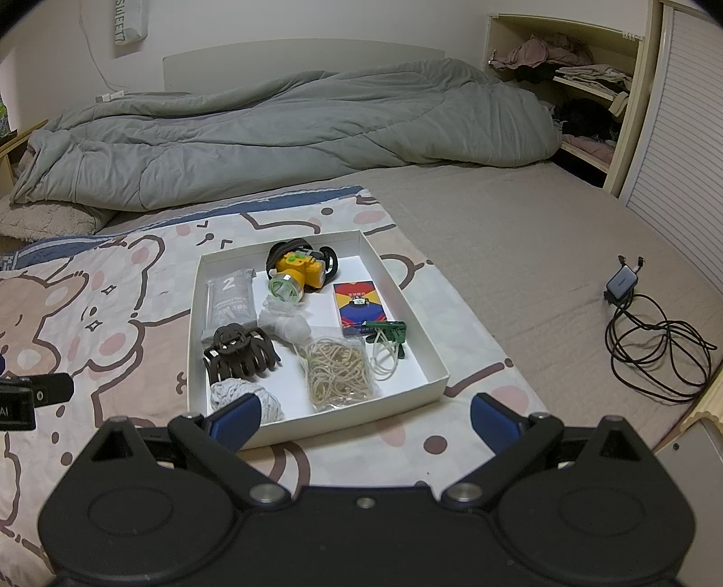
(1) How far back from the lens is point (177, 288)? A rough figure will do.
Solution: It's 19 inches away.
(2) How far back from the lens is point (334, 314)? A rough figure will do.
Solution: It's 18 inches away.
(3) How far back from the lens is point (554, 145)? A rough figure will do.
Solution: It's 39 inches away.
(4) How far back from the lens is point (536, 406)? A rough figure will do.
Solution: It's 13 inches away.
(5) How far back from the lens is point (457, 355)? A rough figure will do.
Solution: It's 16 inches away.
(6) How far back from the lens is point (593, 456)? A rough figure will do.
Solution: It's 2 inches away.
